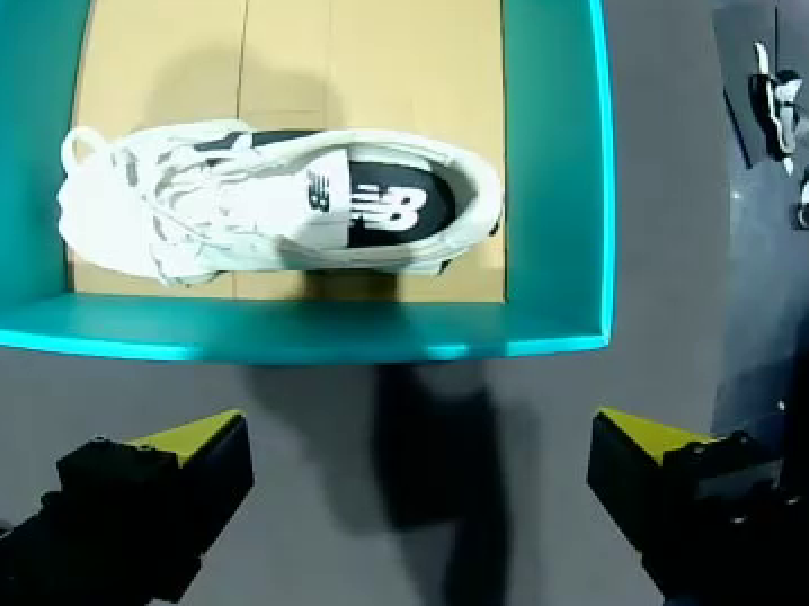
the white shoe aperture needed (cm): 7.1
